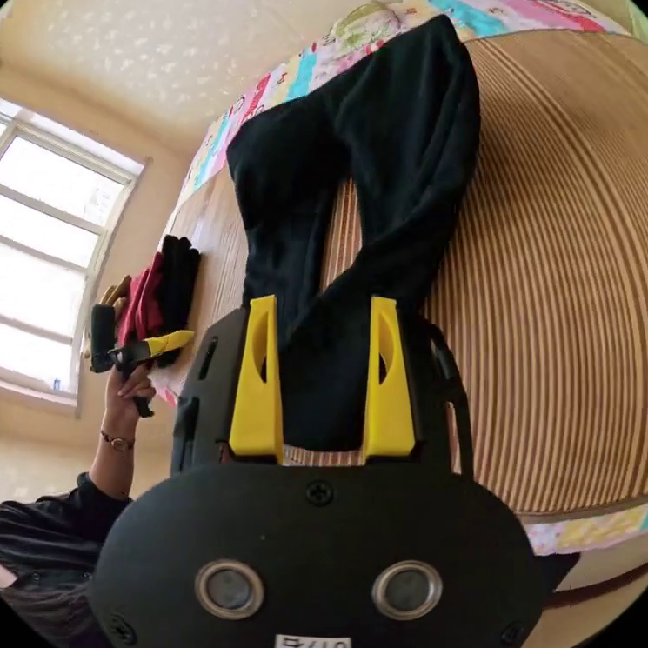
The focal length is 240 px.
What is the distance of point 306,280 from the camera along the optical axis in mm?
322

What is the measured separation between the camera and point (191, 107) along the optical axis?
1.062m

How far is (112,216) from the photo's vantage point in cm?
122.9

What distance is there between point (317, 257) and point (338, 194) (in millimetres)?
110

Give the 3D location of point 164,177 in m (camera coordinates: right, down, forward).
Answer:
(-1.176, -1.059, 1.360)

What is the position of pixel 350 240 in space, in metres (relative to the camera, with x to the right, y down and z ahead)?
(0.036, -0.108, 0.305)

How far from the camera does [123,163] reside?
3.797 feet

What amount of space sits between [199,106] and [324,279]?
1737 mm

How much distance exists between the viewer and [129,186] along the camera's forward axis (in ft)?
4.151

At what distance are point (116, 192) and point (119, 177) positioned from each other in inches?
4.62

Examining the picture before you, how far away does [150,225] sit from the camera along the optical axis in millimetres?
1347

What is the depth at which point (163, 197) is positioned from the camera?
1.386m

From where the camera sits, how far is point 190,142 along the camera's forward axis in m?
1.350

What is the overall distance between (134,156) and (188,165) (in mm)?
441

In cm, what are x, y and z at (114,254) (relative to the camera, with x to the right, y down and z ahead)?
(-135.9, -42.4, 118.8)

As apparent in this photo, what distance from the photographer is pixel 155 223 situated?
4.508ft

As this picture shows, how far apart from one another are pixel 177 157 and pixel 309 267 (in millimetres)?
1937
